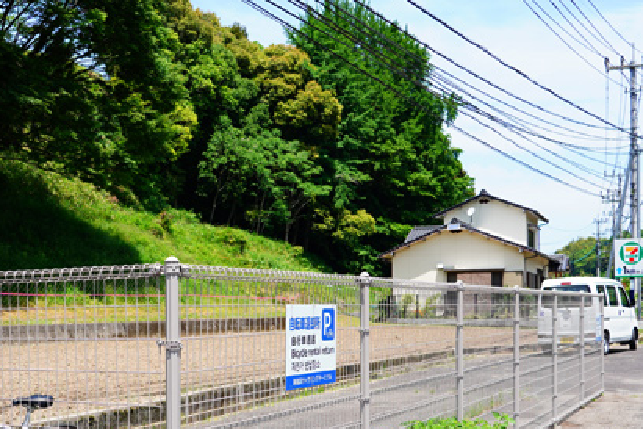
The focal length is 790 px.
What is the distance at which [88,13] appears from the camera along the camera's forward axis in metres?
24.5

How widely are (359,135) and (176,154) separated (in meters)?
16.5

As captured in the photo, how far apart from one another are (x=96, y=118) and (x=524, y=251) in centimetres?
2646

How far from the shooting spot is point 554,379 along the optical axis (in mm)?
11492

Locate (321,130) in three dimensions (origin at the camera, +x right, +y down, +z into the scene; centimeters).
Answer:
(-16, -479, 4711)

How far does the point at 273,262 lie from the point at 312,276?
35057 mm

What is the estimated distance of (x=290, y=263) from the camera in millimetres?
41640

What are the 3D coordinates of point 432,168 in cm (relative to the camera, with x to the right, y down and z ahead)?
(701, -289, 5367)

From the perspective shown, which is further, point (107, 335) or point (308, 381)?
point (308, 381)

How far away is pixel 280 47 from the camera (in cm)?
4806

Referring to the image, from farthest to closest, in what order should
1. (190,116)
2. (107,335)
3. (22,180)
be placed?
(190,116)
(22,180)
(107,335)

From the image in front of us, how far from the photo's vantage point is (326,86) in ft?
165

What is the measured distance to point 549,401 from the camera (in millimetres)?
11461

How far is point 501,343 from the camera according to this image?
9.20m

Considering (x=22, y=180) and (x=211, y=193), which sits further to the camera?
(x=211, y=193)

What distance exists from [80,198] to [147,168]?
4.42 metres

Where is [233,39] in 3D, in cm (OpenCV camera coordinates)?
(-530, -1020, 4738)

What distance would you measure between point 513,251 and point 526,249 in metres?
0.62

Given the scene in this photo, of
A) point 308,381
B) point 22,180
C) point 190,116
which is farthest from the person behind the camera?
point 190,116

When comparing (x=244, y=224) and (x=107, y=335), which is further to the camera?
(x=244, y=224)

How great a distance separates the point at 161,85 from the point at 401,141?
24181 mm

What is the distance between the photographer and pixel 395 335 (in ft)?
20.8

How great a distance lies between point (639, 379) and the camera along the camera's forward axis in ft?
60.9
